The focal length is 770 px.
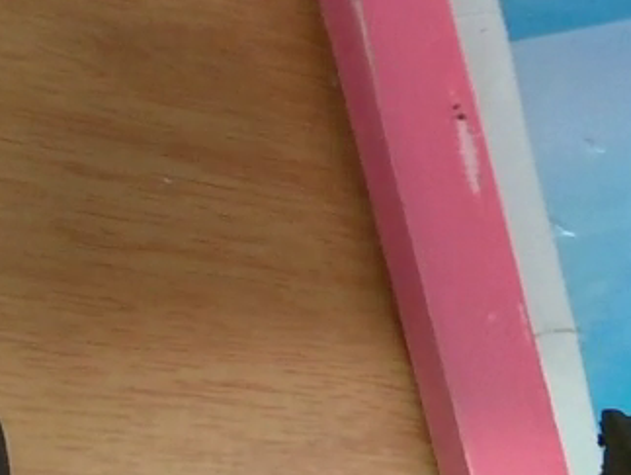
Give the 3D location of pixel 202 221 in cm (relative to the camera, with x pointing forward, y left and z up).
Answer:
(16.5, 2.5, 0.4)

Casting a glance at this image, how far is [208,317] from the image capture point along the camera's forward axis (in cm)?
16.5

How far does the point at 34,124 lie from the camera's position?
0.156 metres

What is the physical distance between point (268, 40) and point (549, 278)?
3.34 inches

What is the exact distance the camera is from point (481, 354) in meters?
0.158

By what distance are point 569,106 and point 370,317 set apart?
69 mm

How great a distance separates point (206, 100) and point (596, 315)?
4.10 inches

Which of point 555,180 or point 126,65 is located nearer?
point 126,65

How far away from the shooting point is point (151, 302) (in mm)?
162

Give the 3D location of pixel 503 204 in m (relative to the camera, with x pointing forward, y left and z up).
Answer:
(0.176, -0.043, 0.008)

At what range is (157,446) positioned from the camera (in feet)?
0.534

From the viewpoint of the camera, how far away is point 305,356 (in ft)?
0.560

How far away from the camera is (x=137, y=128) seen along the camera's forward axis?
16.1 cm

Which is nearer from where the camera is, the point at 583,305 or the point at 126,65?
the point at 126,65

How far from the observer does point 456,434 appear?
15.9 cm

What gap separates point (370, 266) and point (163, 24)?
2.78 inches

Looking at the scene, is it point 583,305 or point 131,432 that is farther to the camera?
point 583,305

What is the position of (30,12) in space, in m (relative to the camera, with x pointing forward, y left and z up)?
(0.156, 0.060, 0.047)

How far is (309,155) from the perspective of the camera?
0.561 feet

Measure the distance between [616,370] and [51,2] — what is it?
0.153 m

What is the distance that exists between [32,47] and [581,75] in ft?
0.414
